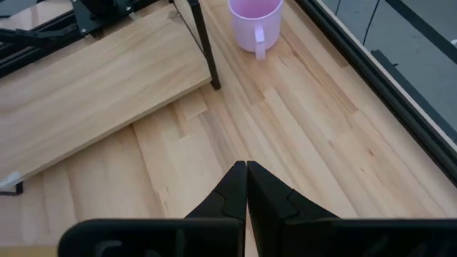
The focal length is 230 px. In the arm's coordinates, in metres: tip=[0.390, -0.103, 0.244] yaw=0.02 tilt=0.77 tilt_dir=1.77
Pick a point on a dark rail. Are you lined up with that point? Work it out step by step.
Dark rail: pixel (371, 71)
Where the gripper would land if lowered straight down: (262, 208)
Error right in the image ≈ 0.186 m
Error up in the image ≈ 0.207 m
Image right, in the arm's axes = (cos(yaw), sin(yaw)) = (cos(0.02), sin(0.02)) = (1.000, 0.020)
Image up, in the arm's axes = (-sin(yaw), cos(yaw)) = (-0.020, 1.000)
Move = error right × image right + error up × image up = 0.186 × (1.000, 0.020) + 0.207 × (-0.020, 1.000) = (0.182, 0.211) m
New position = tip + move = (0.390, -0.103) + (0.182, 0.211) = (0.572, 0.108) m
Length of the move = √(0.182² + 0.211²) = 0.279 m
Lined up (within 0.02 m)? 0.279 ≥ 0.02, so no
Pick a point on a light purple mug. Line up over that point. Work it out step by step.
Light purple mug: pixel (255, 22)
Where the gripper would land if lowered straight down: (262, 208)
Error right in the image ≈ 0.005 m (measured parallel to the ground, though from here the point appears left of the landing spot)
Error up in the image ≈ 0.261 m
Image right, in the arm's axes = (cos(yaw), sin(yaw)) = (cos(0.02), sin(0.02)) = (1.000, 0.020)
Image up, in the arm's axes = (-sin(yaw), cos(yaw)) = (-0.020, 1.000)
Move = error right × image right + error up × image up = 0.005 × (1.000, 0.020) + 0.261 × (-0.020, 1.000) = (0.000, 0.261) m
New position = tip + move = (0.390, -0.103) + (0.000, 0.261) = (0.390, 0.158) m
Length of the move = √(0.000² + 0.261²) = 0.261 m
Already lined up (within 0.02 m)? 0.261 ≥ 0.02, so no
